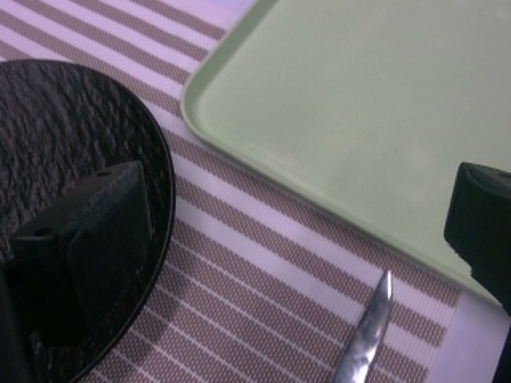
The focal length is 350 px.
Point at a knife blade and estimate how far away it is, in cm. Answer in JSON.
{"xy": [369, 335], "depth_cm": 17.8}
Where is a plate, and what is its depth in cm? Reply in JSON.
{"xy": [21, 160], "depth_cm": 21.2}
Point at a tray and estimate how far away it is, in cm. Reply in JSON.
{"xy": [415, 104], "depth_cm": 22.9}
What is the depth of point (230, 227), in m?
0.204
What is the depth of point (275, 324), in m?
0.183
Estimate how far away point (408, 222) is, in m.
0.200
